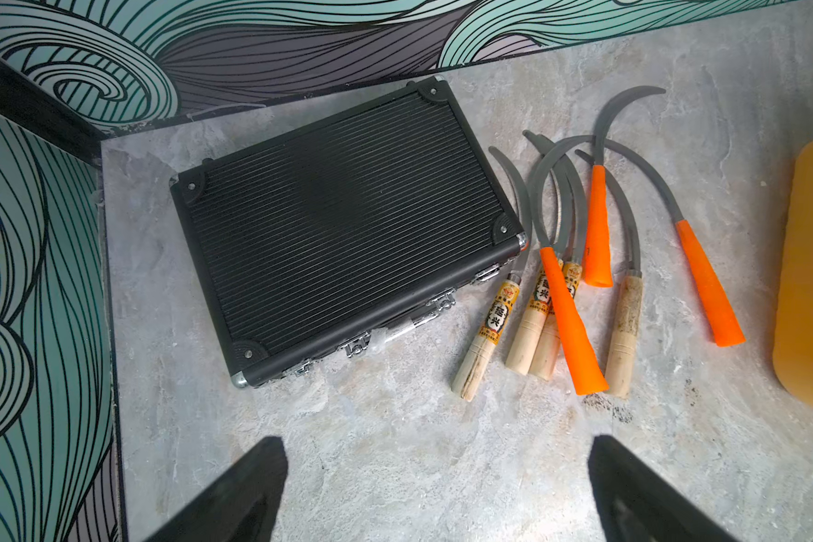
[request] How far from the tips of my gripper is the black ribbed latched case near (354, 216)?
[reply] 241 millimeters
